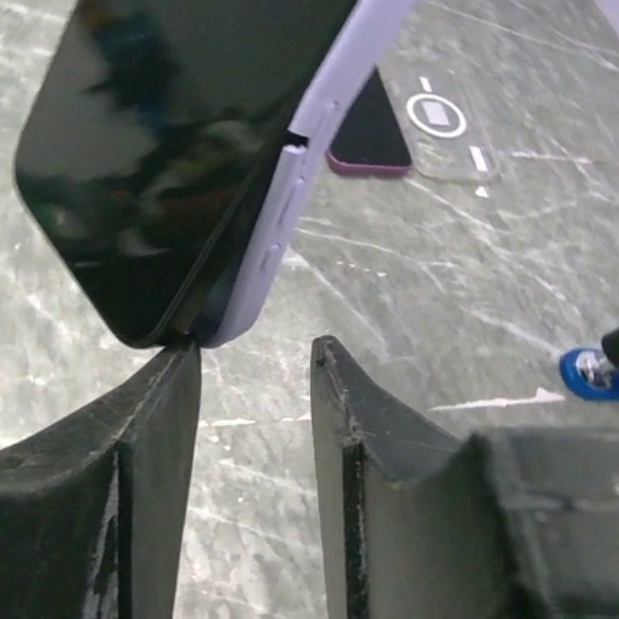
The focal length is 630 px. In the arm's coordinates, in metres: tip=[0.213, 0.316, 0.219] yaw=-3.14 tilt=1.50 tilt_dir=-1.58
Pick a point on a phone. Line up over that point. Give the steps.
Phone: pixel (233, 23)
Going straight down, the gripper lands at: (257, 349)
Gap right in the image ≈ -0.018 m
Gap up in the image ≈ 0.028 m
Image right, in the arm's axes = (cos(yaw), sin(yaw)) = (cos(-3.14), sin(-3.14)) = (-1.000, -0.002)
Image up, in the arm's axes = (-sin(yaw), cos(yaw)) = (0.002, -1.000)
Move = gap right · image right + gap up · image up = -0.018 · (-1.000, -0.002) + 0.028 · (0.002, -1.000) = (0.018, -0.028) m
Goal = tip + move = (0.213, 0.316) + (0.018, -0.028) = (0.231, 0.288) m
Length of the move = √(0.018² + (-0.028)²) = 0.033 m
Lined up before the move (within 0.02 m)? 0.033 ≥ 0.02, so no
